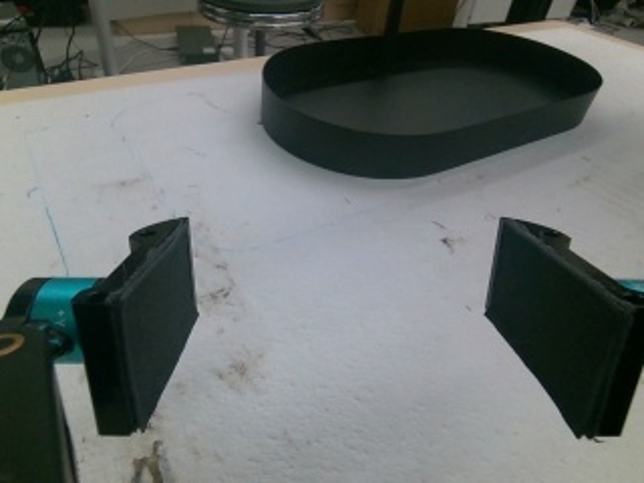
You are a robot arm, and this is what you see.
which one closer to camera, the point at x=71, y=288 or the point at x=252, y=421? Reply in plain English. Going with the point at x=71, y=288.
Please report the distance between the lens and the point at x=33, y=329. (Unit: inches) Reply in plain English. I'd say 2.6 inches.
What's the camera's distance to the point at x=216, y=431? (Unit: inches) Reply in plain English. Looks like 5.7 inches.
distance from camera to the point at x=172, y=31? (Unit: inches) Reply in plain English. Depth: 86.9 inches.
